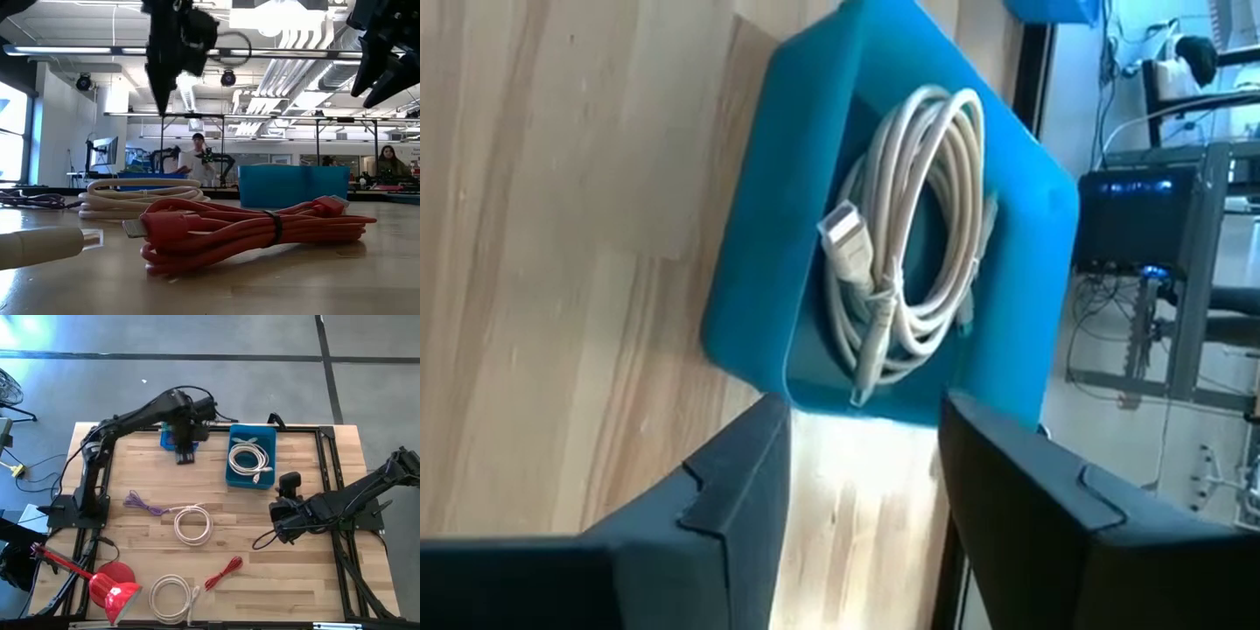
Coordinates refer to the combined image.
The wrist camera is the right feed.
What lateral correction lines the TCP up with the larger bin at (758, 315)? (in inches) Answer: left: 1.4 in
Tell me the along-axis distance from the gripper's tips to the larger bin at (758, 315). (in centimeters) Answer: 12.4 cm
